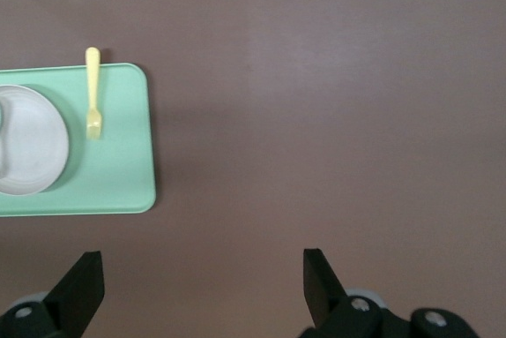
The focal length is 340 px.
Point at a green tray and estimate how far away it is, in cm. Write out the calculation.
Pixel: (107, 177)
Edges: (43, 68), (51, 214)
Span in the image = √((51 - 43)² + (214 - 68)²) = 146 px
Real span ≈ 26.5 cm
Depth = focal length · real span / span in the image = 340 · 26.5 / 146 = 61.7 cm
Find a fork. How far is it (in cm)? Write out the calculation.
Pixel: (92, 54)
Edges: (93, 47), (94, 138)
Span in the image = √((94 - 93)² + (138 - 47)²) = 91 px
Real span ≈ 15.8 cm
Depth = focal length · real span / span in the image = 340 · 15.8 / 91 = 59.0 cm
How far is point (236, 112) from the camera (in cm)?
58.5
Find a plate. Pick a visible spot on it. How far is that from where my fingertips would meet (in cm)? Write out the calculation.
Where the fingertips would meet: pixel (203, 254), depth ≈ 16.4 cm
Plate: pixel (33, 139), depth ≈ 60.6 cm
Forward = object depth - fingertip depth = 60.6 - 16.4 = 44.2 cm
Right of the fingertips ≈ -33.4 cm
Down from the fingertips ≈ -4.3 cm
Straight-line distance = √(forward² + right² + down²) = √(44.2² + (-33.4)² + (-4.3)²) = 55.6 cm
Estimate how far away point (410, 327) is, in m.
0.098
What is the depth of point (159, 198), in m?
0.613
